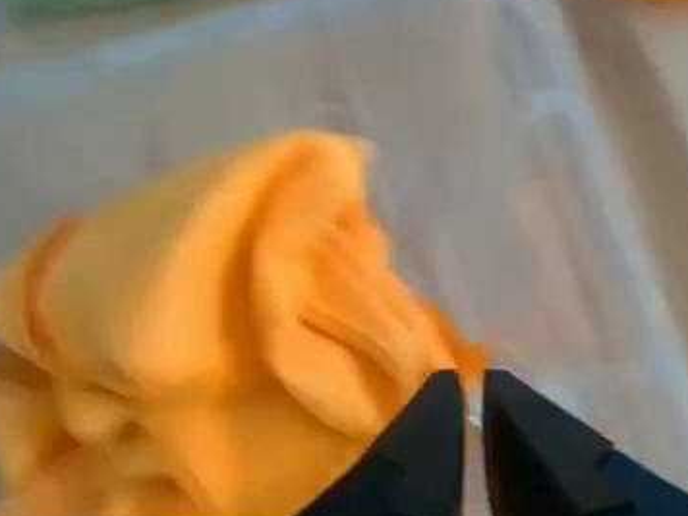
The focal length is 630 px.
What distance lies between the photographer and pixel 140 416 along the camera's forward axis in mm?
228

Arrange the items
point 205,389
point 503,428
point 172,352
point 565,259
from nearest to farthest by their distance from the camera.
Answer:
point 503,428
point 172,352
point 205,389
point 565,259

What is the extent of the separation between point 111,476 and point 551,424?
20.9 centimetres

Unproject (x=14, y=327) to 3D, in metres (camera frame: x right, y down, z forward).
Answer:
(-0.108, 0.023, 0.220)

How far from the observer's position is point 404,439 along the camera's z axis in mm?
75

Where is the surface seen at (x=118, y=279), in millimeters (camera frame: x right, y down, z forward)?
(-68, 7, 202)

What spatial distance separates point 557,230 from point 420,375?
0.142m

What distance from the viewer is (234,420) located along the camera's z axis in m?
0.226

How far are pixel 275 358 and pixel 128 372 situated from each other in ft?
0.144

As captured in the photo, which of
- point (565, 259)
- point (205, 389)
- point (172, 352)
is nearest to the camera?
point (172, 352)

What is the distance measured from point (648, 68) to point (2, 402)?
1.173 feet

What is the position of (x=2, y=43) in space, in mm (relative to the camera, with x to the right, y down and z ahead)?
(-185, -117, 374)

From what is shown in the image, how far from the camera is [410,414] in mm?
83

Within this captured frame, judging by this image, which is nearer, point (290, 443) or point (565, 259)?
point (290, 443)

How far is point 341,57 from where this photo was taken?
35.9cm

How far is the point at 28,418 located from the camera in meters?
0.253

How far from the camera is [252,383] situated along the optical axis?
0.225 m

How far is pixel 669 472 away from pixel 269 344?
222 millimetres

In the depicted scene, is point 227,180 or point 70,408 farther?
point 70,408

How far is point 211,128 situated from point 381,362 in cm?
18.8

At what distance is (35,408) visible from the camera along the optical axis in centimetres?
25.2

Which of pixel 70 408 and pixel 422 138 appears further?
pixel 422 138

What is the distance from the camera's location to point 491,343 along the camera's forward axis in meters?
0.317
